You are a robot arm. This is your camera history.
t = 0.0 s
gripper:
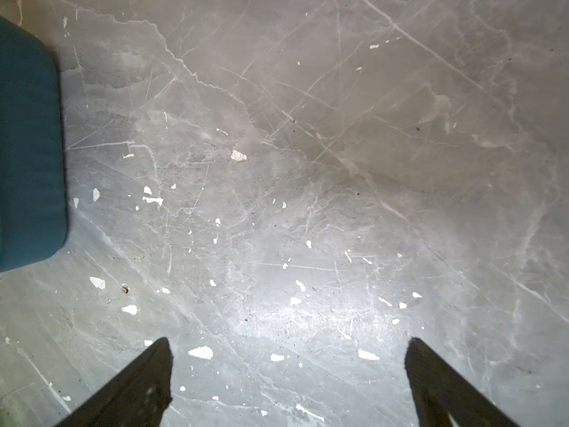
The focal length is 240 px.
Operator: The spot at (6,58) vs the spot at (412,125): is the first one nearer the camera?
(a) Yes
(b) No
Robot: b
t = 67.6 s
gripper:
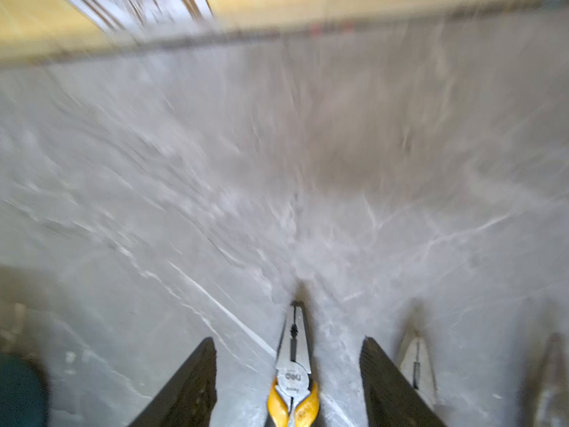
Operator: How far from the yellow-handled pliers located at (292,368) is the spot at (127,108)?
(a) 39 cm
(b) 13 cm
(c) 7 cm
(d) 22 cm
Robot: d
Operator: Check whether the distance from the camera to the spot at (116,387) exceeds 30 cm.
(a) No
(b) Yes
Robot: a
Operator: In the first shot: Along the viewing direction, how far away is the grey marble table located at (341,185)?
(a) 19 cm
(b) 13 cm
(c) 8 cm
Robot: a
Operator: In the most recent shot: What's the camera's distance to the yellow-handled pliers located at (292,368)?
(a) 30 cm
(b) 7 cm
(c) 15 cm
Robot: c
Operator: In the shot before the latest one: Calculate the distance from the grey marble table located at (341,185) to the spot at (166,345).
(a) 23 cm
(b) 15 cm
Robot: b
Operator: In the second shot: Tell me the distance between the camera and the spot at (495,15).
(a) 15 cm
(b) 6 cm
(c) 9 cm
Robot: a
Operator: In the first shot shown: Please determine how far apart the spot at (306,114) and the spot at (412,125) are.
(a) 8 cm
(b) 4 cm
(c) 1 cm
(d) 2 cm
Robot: a
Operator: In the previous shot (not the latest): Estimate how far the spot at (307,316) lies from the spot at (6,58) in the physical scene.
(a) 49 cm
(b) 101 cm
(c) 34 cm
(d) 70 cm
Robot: c
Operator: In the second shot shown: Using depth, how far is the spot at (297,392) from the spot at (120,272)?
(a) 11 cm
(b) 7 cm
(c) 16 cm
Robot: c
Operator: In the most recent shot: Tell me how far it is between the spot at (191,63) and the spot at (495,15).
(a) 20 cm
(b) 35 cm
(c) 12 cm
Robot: a
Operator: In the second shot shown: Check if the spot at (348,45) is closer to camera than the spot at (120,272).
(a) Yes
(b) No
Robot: a
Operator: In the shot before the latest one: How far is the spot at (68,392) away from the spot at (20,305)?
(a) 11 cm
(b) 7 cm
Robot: a
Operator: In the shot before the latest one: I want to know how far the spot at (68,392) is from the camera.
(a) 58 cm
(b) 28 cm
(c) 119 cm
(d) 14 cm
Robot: b
